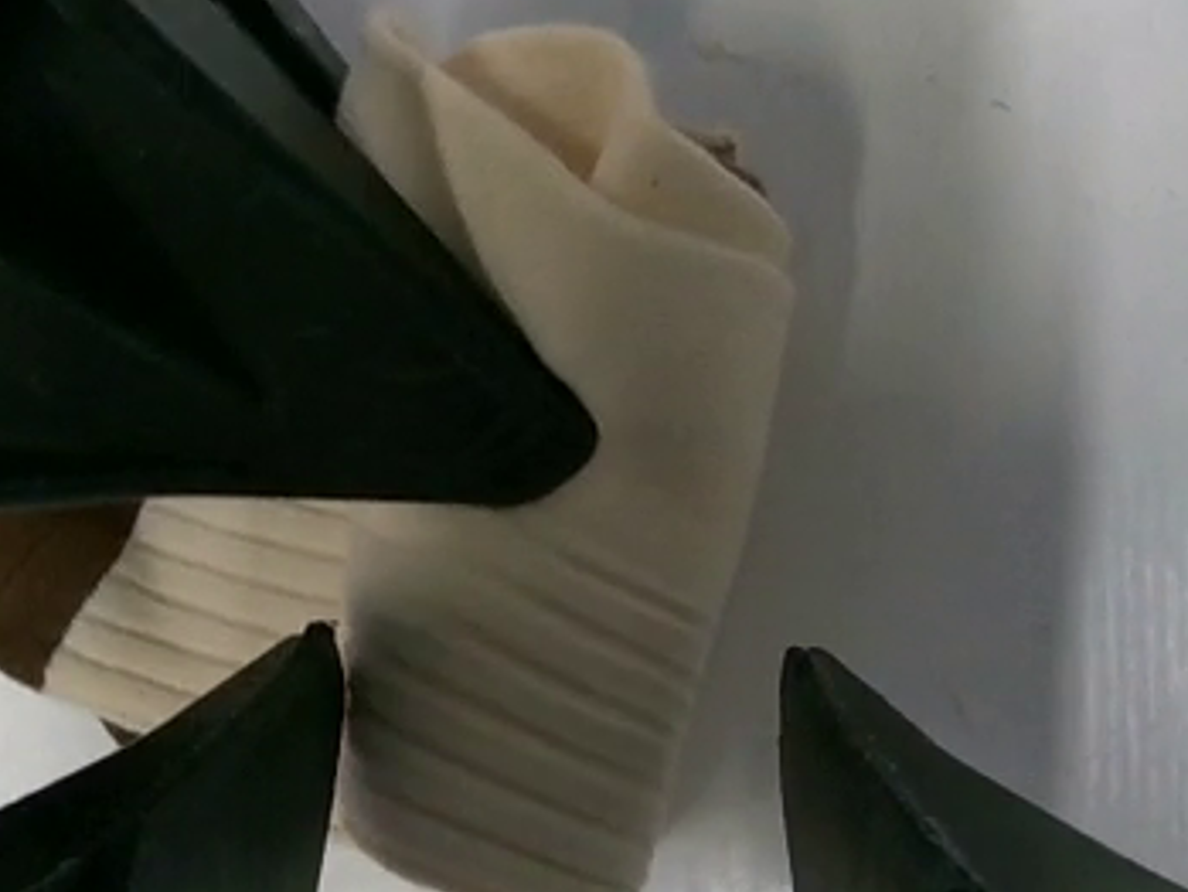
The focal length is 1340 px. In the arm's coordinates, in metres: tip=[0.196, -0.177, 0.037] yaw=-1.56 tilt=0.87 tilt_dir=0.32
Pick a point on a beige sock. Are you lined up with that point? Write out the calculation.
Beige sock: pixel (529, 641)
Where the gripper would land if lowered straight down: (558, 670)
Offset right in the picture: about -0.002 m
Offset up in the picture: about 0.004 m
Picture right, in the arm's axes = (cos(yaw), sin(yaw)) = (cos(-1.56), sin(-1.56)) = (0.011, -1.000)
Picture up, in the arm's axes = (-sin(yaw), cos(yaw)) = (1.000, 0.011)
Move = offset right * picture right + offset up * picture up = -0.002 * (0.011, -1.000) + 0.004 * (1.000, 0.011) = (0.004, 0.002) m
Target = tip + move = (0.196, -0.177) + (0.004, 0.002) = (0.200, -0.175) m
Distance to move = sqrt(0.004^2 + 0.002^2) = 0.004 m
Lined up (within 0.02 m)? 0.004 < 0.02, so yes
